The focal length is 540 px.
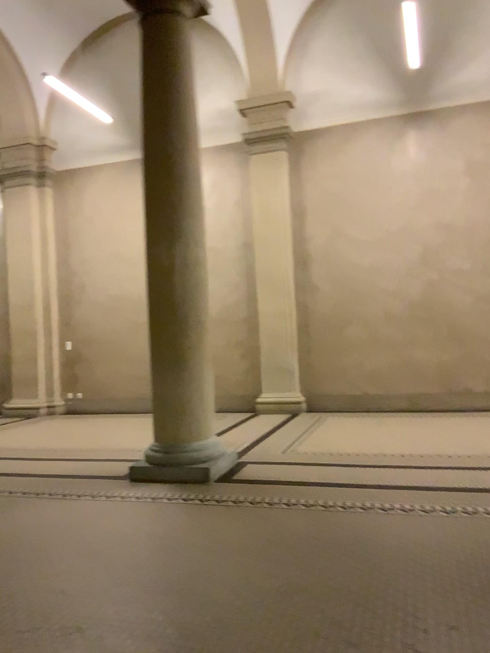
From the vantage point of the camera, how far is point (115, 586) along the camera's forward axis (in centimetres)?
251

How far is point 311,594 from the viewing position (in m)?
2.37

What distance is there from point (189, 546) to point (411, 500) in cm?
159

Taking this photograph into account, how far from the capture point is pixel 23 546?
306 centimetres

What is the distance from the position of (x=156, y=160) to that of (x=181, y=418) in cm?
217

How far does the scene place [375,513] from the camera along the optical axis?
3.45 m

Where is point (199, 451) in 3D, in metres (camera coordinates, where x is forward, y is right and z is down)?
(4.49, -0.37, 1.09)

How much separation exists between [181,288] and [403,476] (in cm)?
231

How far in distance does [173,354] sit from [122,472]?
1.08 metres

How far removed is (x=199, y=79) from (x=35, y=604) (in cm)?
418

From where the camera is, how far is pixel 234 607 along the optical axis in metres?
2.29

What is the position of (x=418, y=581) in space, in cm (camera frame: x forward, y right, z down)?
(246, 79, 119)

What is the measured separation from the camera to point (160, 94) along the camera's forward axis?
179 inches

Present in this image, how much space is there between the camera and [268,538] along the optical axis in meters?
3.07

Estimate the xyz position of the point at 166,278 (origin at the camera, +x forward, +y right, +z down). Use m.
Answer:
(4.59, -0.66, -0.35)

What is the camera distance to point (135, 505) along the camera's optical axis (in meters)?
3.79

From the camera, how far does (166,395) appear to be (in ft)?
15.0

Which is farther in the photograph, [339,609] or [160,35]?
[160,35]

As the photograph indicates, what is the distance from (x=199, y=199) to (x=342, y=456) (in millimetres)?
2549
